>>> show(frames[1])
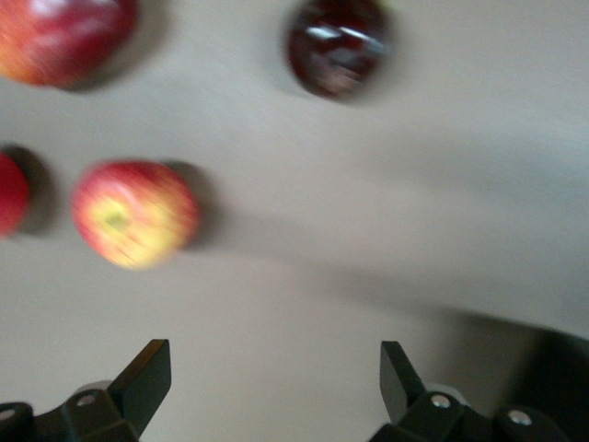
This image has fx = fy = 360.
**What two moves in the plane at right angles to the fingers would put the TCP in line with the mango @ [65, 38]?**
Left 13.6 cm, then up 17.4 cm.

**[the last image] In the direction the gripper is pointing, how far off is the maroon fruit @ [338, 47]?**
4.6 cm.

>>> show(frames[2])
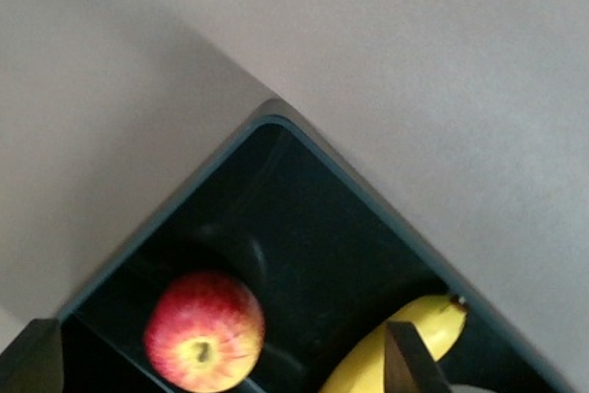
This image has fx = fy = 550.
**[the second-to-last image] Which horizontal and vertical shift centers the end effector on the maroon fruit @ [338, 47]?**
Right 3.3 cm, then up 15.7 cm.

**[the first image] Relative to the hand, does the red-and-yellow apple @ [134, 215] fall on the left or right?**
Left.

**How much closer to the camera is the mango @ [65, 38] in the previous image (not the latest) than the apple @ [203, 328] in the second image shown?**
10.5 cm.

